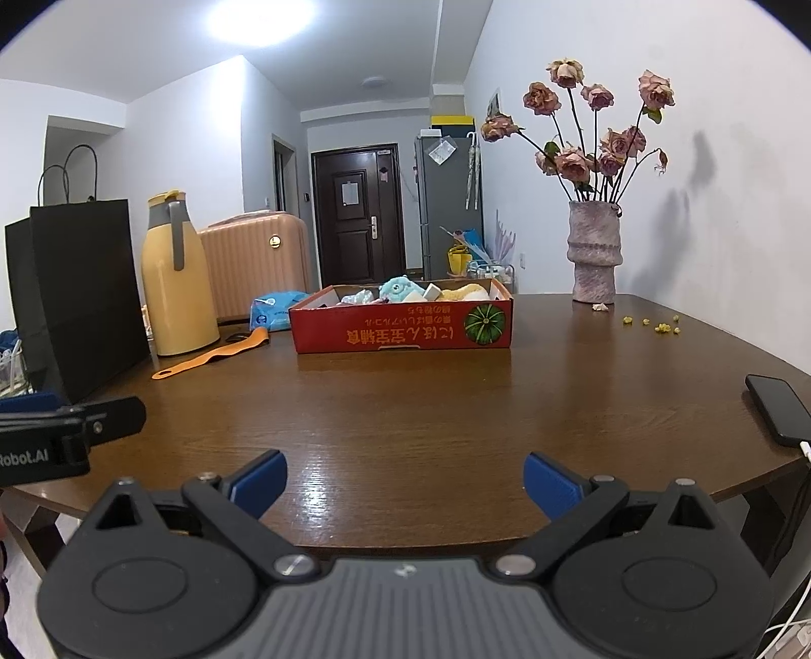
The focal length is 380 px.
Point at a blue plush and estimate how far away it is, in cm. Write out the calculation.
Position in the image: (395, 289)
Endpoints: (380, 296), (415, 283)
Size in pixels = √((415 - 380)² + (296 - 283)²) = 37 px
Physical size ≈ 7.0 cm
Depth = focal length · physical size / size in pixels = 380 · 7.0 / 37 = 71.9 cm
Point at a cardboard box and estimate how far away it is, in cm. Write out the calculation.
Position in the image: (322, 326)
Endpoints: (290, 319), (512, 313)
Size in pixels = √((512 - 290)² + (319 - 313)²) = 222 px
Physical size ≈ 32.2 cm
Depth = focal length · physical size / size in pixels = 380 · 32.2 / 222 = 55.1 cm
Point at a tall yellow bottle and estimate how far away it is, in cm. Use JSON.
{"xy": [173, 257], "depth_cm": 56.6}
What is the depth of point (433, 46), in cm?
249.5
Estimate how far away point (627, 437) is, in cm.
28.9
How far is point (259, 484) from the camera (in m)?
0.104
